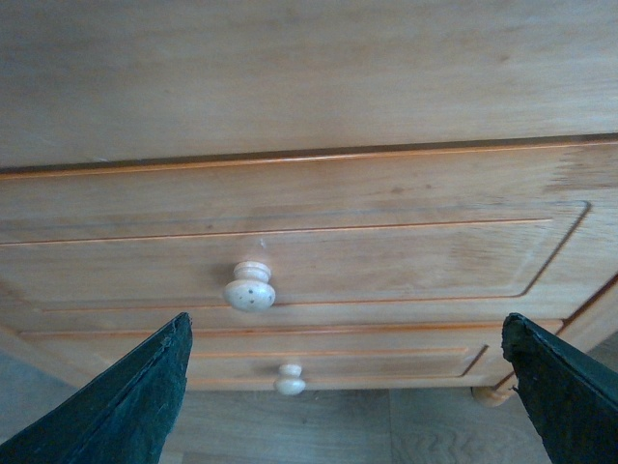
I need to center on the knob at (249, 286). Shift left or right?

Left.

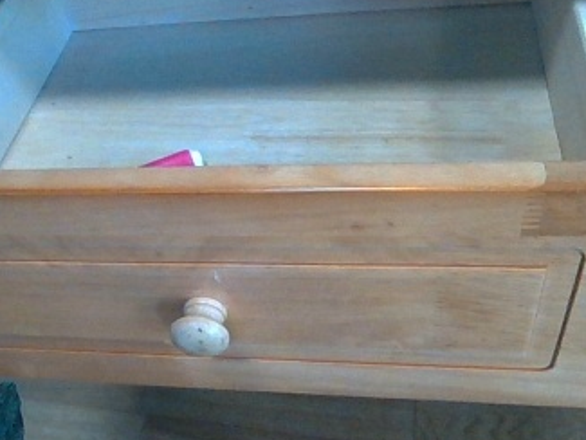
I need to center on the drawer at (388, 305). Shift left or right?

Right.

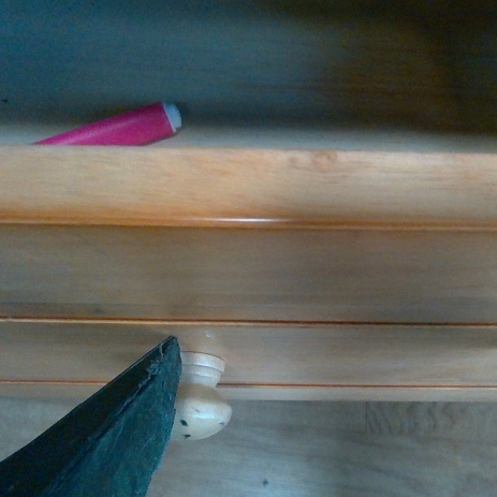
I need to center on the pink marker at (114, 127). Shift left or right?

Left.

